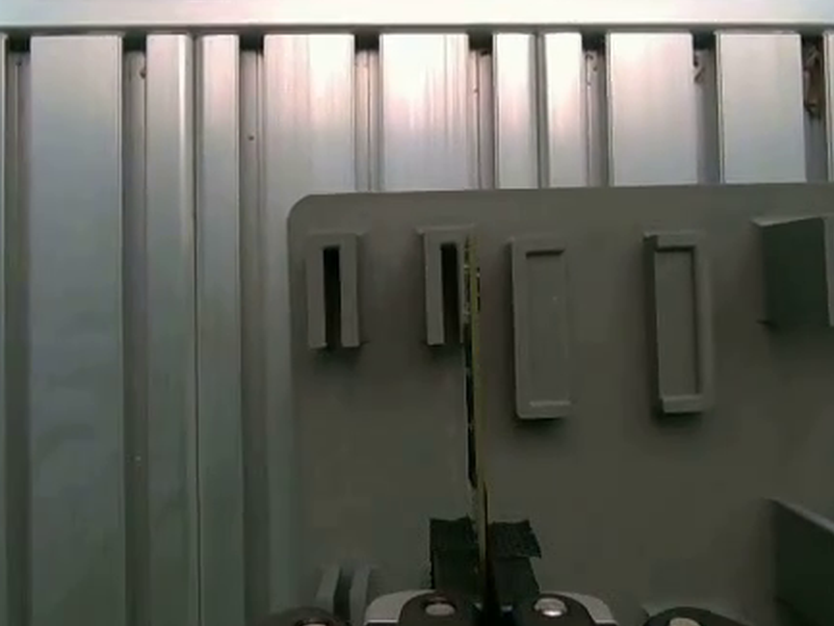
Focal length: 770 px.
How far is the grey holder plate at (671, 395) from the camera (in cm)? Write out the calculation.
Physical size ≈ 14.5 cm
Edges: (619, 190), (627, 619)
Size in the image = √((627 - 619)² + (619 - 190)²) = 429 px
Depth = focal length × physical size / size in the image = 770 × 14.5 / 429 = 26.0 cm
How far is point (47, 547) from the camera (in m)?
0.255
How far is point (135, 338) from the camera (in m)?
0.261
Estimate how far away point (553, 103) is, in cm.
26.8
